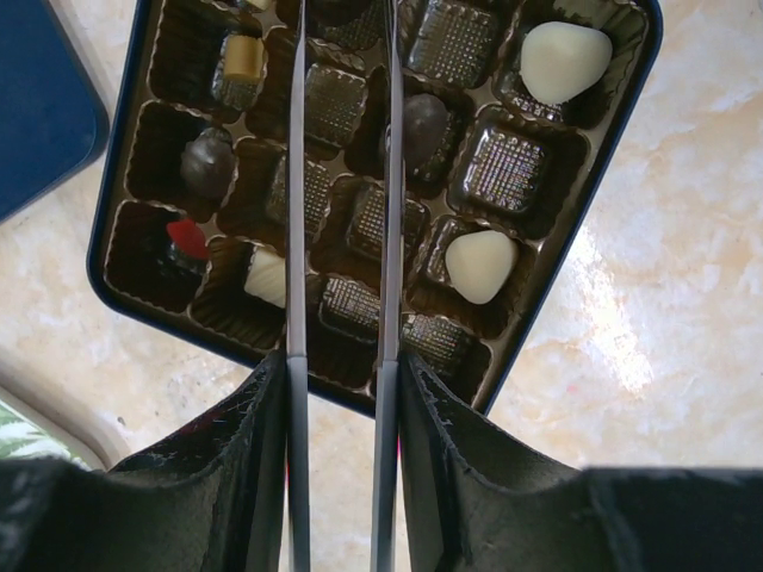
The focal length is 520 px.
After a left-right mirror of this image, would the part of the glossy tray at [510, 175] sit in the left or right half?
Left.
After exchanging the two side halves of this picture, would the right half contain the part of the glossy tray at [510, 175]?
No.
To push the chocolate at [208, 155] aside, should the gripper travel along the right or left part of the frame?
Left.
